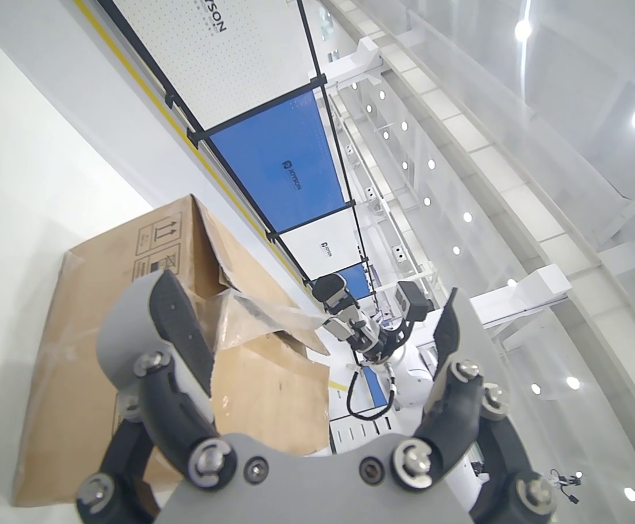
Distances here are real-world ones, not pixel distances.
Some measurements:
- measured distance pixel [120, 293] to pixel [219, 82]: 2.25 m
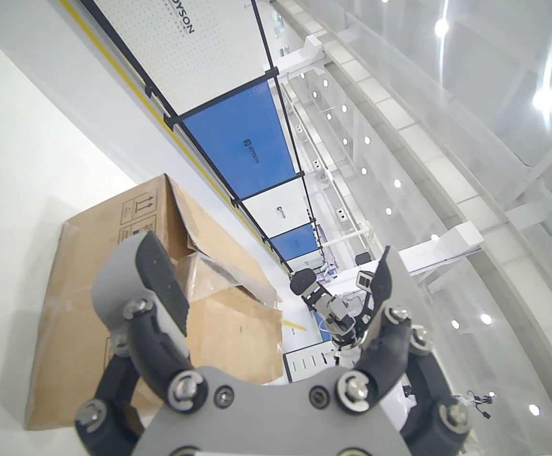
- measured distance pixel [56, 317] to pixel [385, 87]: 9.81 m
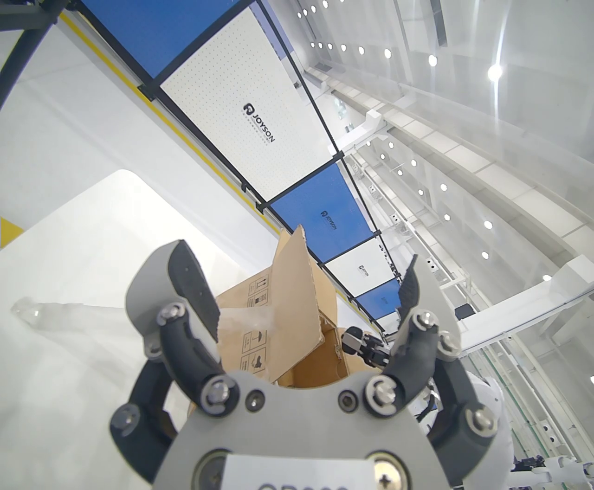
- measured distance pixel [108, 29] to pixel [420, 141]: 9.14 m
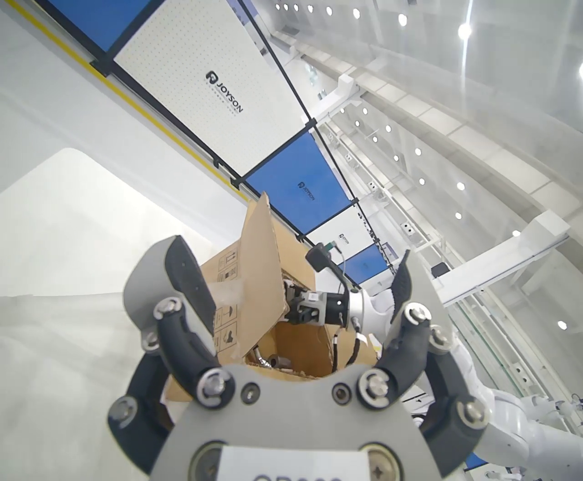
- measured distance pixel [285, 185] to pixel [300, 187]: 0.20 m
